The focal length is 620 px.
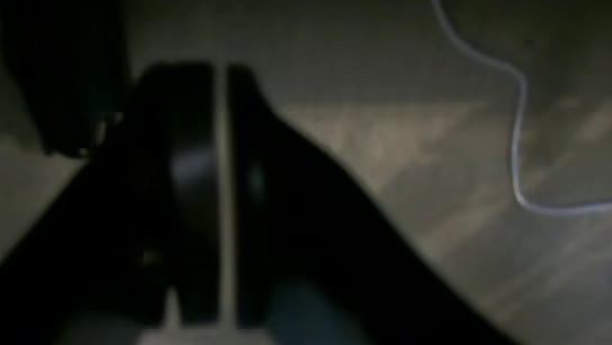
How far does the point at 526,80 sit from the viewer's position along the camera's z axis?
0.686m

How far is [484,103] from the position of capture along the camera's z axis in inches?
27.39

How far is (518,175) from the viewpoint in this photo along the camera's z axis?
0.774 metres

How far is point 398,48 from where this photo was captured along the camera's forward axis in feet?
2.067

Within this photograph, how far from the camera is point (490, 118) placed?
709 millimetres

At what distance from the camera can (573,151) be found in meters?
0.765
